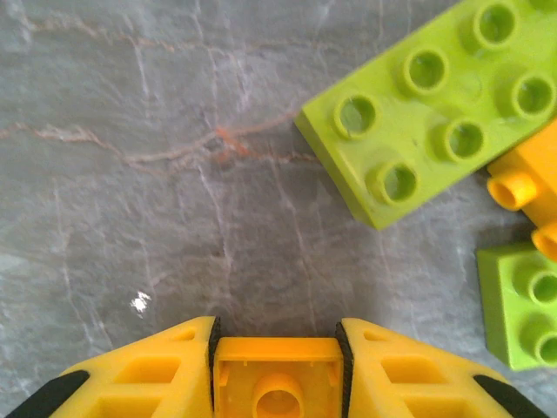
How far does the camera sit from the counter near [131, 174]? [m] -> 0.090 m.
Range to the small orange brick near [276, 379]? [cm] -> 8.2 cm.
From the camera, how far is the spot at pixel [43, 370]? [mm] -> 95 mm.
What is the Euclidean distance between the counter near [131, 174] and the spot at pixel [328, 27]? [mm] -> 64 mm.
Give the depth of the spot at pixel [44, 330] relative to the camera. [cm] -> 9.3 cm.
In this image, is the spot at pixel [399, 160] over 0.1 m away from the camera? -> No.
